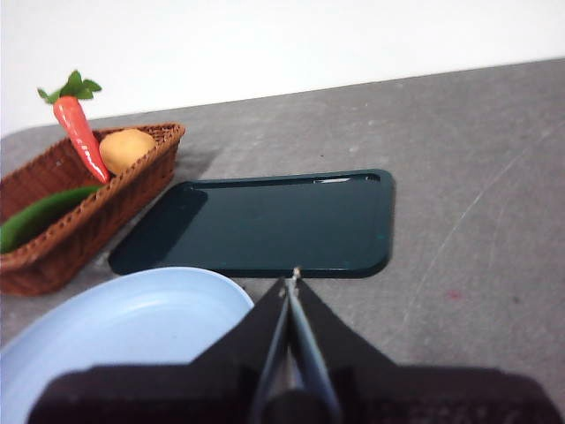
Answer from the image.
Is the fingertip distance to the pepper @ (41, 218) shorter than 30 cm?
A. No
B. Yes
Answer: A
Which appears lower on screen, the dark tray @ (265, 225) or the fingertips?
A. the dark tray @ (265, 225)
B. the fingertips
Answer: B
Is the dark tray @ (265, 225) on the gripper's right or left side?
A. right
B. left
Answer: B
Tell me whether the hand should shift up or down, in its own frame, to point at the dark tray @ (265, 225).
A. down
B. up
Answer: A
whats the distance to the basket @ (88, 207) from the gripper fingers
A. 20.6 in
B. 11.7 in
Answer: B
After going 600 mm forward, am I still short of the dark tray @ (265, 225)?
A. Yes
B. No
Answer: B
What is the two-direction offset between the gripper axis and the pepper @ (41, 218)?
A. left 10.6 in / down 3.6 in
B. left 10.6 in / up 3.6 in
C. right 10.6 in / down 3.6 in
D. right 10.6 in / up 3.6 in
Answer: A
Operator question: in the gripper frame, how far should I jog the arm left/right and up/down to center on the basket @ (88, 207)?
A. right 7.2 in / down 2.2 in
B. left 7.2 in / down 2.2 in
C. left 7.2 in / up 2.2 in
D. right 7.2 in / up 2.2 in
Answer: B
